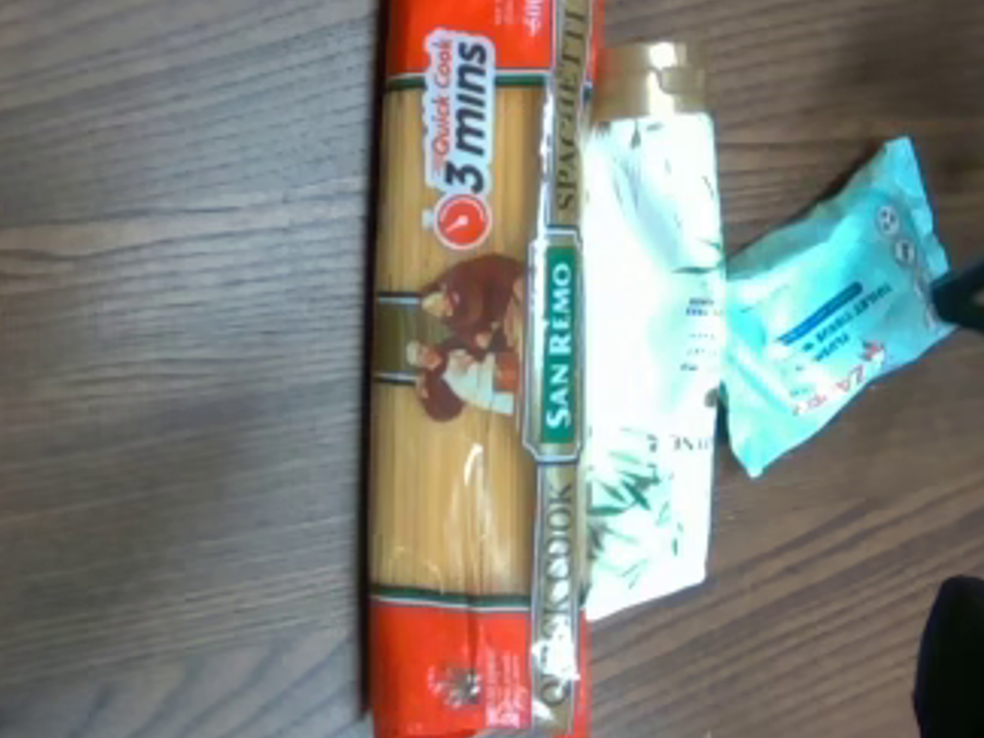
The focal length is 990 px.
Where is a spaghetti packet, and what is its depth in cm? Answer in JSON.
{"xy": [478, 633], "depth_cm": 33.8}
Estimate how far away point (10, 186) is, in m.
0.340
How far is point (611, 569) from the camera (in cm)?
35.6
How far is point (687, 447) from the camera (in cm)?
35.7
